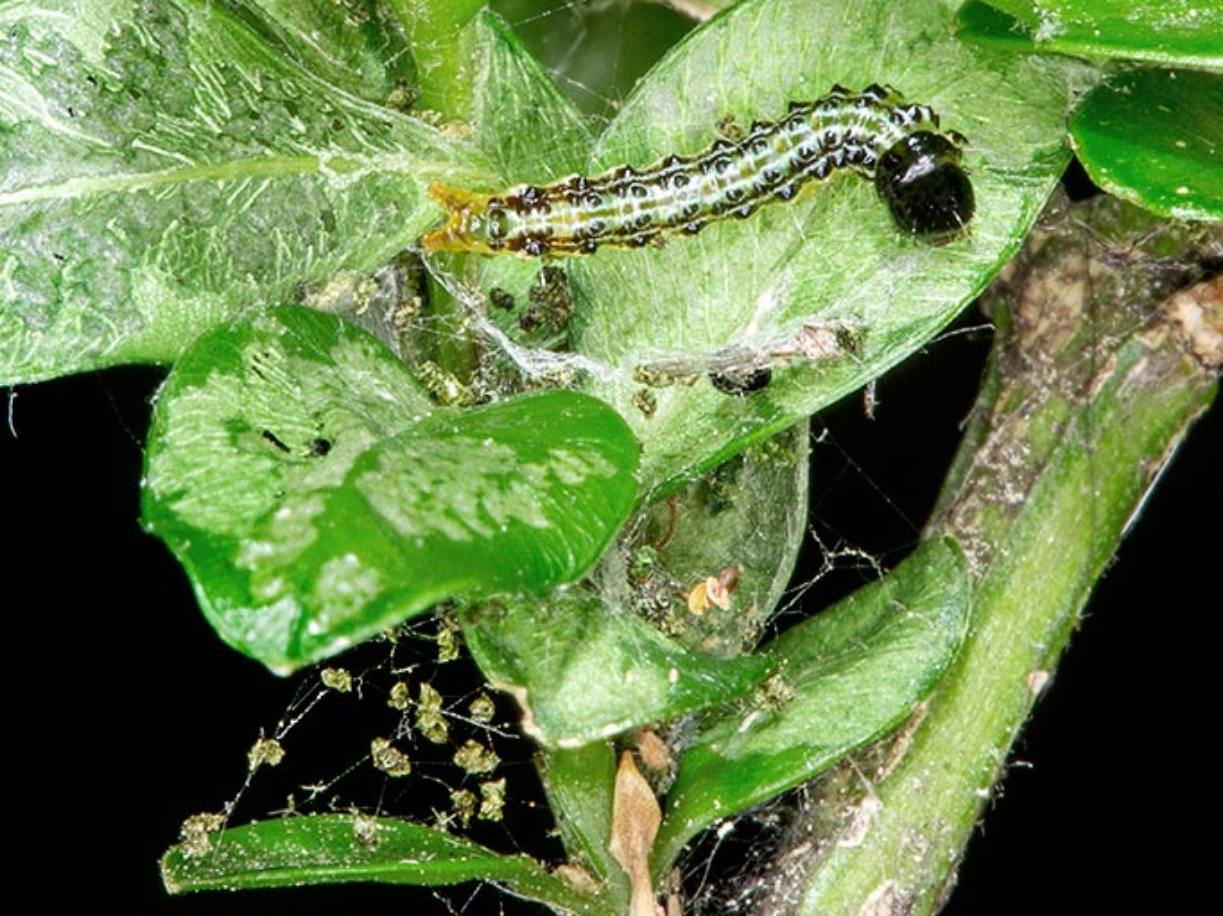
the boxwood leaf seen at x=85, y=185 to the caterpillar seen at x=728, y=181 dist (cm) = 1.5
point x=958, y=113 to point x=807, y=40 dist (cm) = 0.4
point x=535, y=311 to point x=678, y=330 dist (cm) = 0.3
